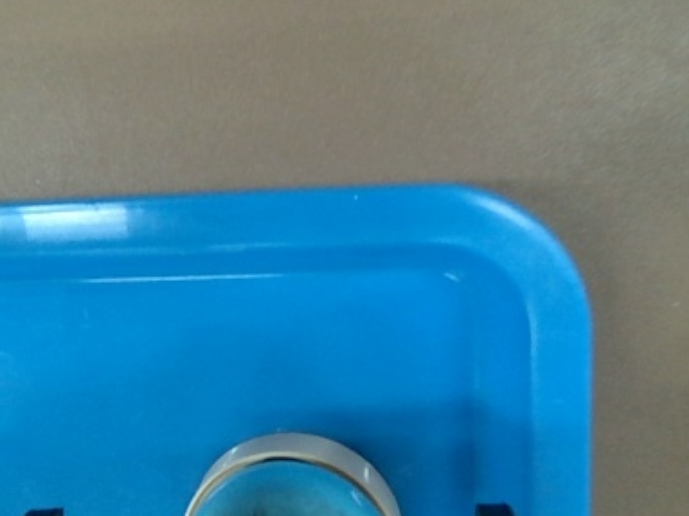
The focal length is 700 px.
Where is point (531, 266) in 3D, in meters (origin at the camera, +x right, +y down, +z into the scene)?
(0.043, 0.002, 0.162)

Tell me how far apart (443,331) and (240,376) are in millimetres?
60

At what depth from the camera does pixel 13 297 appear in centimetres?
20.4

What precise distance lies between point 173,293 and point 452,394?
84 mm

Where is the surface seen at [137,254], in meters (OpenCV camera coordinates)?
(-0.051, -0.001, 0.169)

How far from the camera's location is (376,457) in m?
0.20

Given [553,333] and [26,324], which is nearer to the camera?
[553,333]

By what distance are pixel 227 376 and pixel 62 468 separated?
0.06 meters

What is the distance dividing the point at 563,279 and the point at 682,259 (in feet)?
0.16

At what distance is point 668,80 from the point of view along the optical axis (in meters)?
0.19

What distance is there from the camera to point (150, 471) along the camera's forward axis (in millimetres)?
208

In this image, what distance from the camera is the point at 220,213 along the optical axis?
16.5 centimetres

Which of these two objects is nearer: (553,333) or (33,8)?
(553,333)

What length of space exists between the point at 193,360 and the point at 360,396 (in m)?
0.05

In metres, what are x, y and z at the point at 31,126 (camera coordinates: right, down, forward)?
(-0.092, -0.038, 0.200)

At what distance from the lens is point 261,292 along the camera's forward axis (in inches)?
7.77

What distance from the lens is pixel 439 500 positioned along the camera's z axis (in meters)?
0.20

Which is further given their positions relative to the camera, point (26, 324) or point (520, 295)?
point (26, 324)

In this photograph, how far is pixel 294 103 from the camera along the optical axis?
193 mm

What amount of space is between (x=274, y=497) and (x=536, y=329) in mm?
77

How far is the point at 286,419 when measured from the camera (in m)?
0.20
